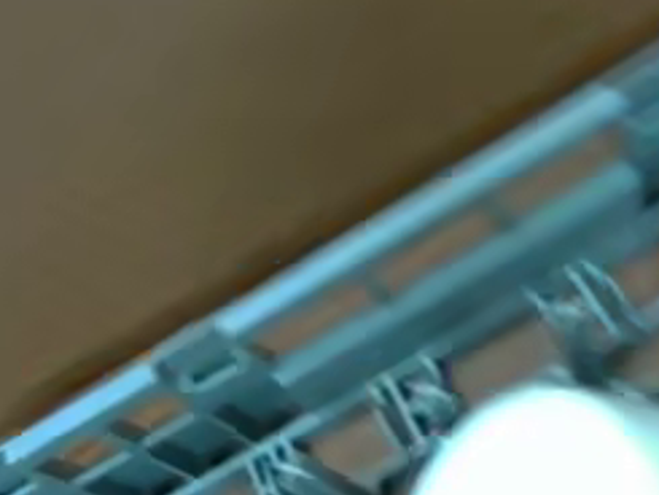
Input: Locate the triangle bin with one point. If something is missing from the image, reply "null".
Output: null
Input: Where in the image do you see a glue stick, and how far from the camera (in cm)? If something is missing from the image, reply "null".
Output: null
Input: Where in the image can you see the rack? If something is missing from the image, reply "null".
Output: (151,410)
